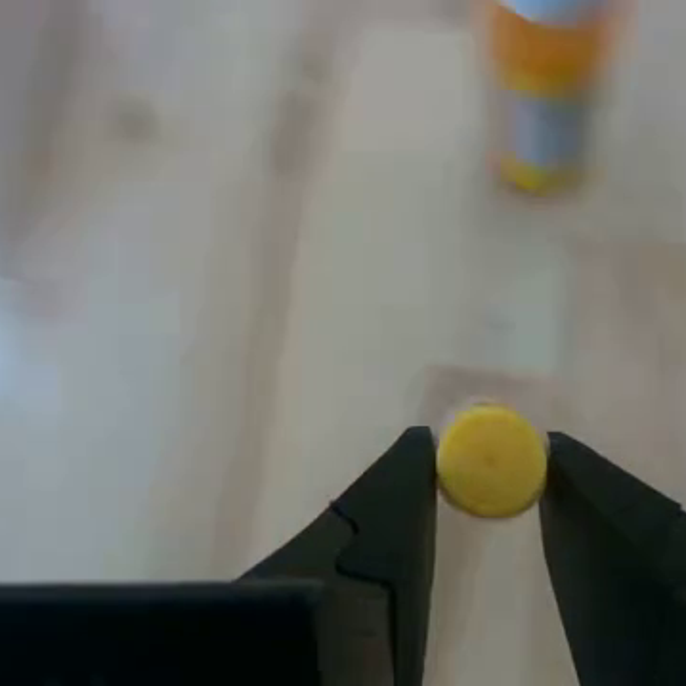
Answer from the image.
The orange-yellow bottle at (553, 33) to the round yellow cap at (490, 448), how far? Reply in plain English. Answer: Close to 97 mm.
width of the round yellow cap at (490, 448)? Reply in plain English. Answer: Around 16 mm, I'd say.
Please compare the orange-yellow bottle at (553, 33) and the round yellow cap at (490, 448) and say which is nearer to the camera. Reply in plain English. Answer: I'd say the round yellow cap.
